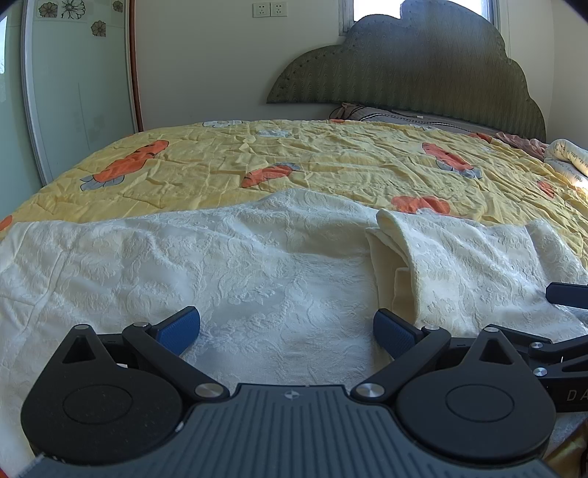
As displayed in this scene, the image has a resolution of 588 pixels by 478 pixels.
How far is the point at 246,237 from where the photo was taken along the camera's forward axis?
0.205m

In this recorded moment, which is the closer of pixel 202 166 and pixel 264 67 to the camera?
pixel 202 166

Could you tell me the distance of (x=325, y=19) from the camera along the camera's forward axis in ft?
3.453

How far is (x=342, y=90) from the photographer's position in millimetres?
1239

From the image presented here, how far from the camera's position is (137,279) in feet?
0.538

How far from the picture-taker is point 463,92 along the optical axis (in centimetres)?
121.3

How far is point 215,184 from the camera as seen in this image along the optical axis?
320 millimetres

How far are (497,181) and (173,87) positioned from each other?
1.516 meters

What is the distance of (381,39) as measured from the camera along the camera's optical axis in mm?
1080

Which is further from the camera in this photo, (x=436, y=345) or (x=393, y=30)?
(x=393, y=30)

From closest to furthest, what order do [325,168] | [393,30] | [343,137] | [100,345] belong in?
[100,345]
[325,168]
[343,137]
[393,30]

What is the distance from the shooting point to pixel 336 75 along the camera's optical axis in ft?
3.932

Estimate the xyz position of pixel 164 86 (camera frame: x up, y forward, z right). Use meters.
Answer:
(0.888, 1.203, -0.697)

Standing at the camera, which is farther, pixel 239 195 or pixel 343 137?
pixel 343 137

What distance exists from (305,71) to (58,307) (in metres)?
1.440

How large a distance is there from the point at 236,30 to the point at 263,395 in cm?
156.5

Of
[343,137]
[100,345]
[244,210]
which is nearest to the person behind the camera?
[100,345]

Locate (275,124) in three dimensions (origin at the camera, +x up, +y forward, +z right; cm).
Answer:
(31.2, 64.4, -3.9)

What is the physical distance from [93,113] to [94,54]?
29.1 centimetres

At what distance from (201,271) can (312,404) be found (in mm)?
138

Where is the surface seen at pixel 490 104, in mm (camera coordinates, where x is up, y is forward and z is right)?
(926, 1237, 1288)

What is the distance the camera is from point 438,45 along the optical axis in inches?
41.91

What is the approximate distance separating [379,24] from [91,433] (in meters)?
1.656
